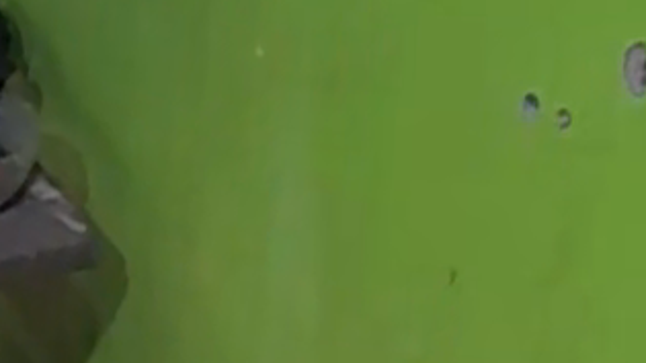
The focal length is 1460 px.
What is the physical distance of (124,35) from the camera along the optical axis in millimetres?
1194

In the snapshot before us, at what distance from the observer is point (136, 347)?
120.1 cm

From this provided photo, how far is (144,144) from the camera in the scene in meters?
1.188

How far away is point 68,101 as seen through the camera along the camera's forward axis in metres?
1.271

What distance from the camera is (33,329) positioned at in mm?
1325

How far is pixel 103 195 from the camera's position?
48.69 inches

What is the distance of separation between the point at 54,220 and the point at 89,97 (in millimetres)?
134

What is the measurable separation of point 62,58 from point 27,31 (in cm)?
5.8

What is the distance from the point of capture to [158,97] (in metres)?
1.170

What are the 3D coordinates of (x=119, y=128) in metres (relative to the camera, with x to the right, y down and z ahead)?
(-0.169, -0.045, 1.217)

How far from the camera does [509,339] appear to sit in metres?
0.782

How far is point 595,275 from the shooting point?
28.88 inches

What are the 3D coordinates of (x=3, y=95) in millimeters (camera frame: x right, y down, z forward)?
(-270, -73, 1218)

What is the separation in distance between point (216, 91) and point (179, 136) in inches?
2.54

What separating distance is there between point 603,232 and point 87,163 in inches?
24.95

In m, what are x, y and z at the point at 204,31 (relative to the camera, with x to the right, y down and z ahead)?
(-0.091, -0.115, 1.120)
